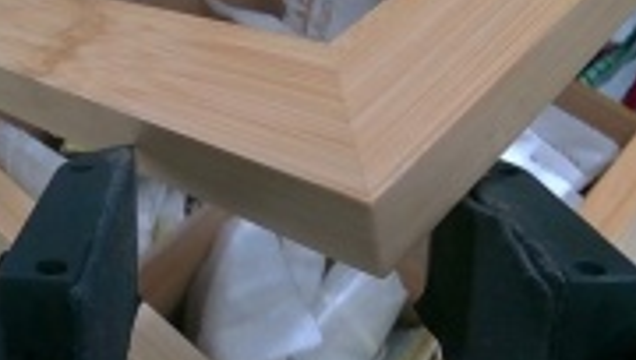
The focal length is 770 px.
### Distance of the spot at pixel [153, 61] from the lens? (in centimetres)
about 13.3 cm

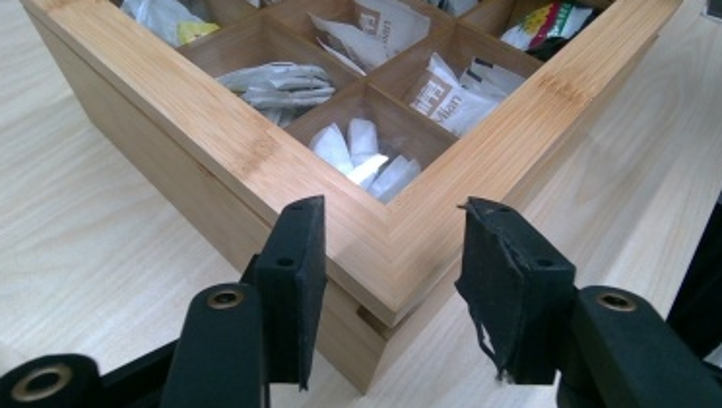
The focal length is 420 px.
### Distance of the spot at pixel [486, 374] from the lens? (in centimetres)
about 18.7 cm

